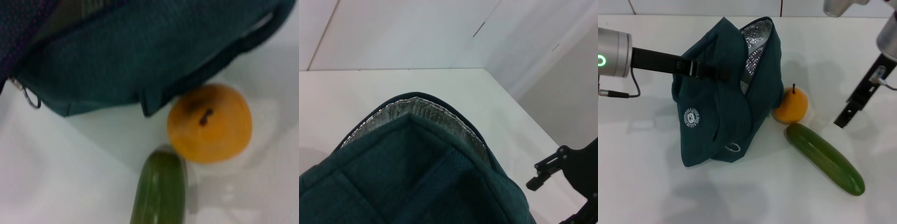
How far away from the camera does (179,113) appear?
253mm

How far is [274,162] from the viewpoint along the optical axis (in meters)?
0.30

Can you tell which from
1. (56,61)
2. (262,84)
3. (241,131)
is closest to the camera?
(56,61)

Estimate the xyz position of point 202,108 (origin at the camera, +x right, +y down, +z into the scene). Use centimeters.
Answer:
(4.2, -0.4, 24.1)

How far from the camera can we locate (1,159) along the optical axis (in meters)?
0.32

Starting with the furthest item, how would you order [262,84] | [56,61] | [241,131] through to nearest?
1. [262,84]
2. [241,131]
3. [56,61]

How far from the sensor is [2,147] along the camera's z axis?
0.32 meters

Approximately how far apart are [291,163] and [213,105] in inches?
4.83

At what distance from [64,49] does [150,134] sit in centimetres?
18.3

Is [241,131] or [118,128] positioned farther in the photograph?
[118,128]

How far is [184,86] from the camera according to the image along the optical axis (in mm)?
263

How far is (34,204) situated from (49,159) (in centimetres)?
5.0

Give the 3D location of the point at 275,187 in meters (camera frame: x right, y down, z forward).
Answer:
(0.126, 0.076, 0.293)

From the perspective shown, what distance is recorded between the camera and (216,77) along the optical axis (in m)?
0.32

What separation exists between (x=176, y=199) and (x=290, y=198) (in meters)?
0.13

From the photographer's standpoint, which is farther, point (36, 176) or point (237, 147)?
point (36, 176)

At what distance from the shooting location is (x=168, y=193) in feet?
0.82

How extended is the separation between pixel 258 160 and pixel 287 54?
0.12 m

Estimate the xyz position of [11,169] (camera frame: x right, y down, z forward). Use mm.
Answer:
(-158, 64, 319)

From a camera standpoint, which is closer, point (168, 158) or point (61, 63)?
point (61, 63)

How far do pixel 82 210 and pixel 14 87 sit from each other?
0.534 feet

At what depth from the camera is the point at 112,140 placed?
12.45 inches

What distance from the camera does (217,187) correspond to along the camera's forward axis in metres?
0.30
